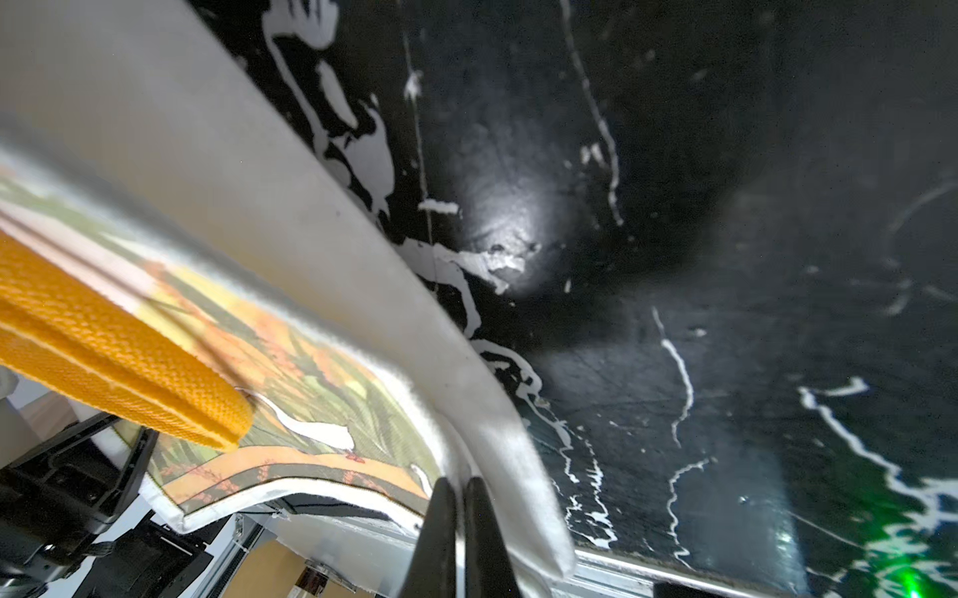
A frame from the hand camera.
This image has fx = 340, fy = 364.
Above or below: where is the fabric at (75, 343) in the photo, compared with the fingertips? above
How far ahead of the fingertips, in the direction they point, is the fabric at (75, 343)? 2.8 centimeters
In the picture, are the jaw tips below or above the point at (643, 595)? above
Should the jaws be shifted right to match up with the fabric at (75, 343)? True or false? false
